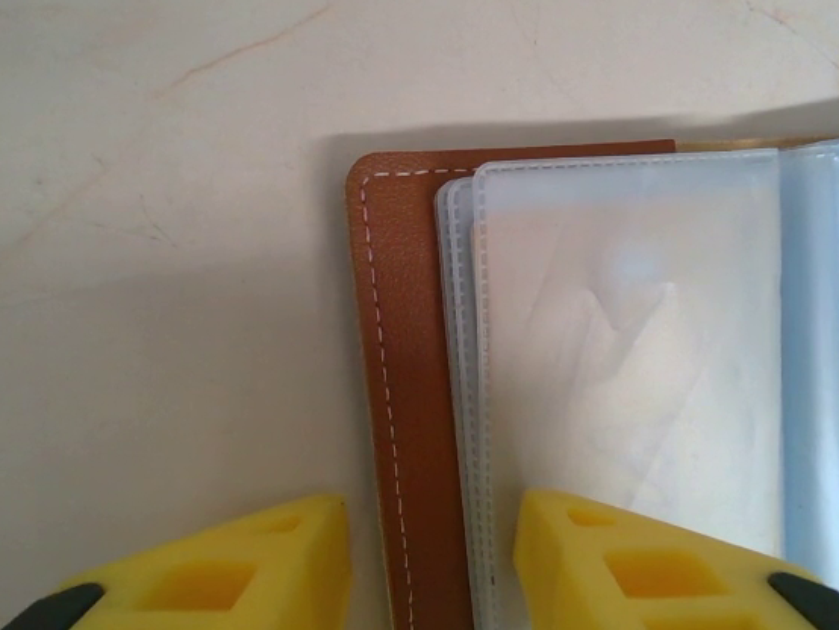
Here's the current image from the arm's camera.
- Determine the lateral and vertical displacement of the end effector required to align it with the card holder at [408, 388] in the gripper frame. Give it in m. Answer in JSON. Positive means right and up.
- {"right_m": -0.004, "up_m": 0.020}
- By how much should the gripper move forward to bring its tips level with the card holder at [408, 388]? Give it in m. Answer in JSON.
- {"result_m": 0.007}
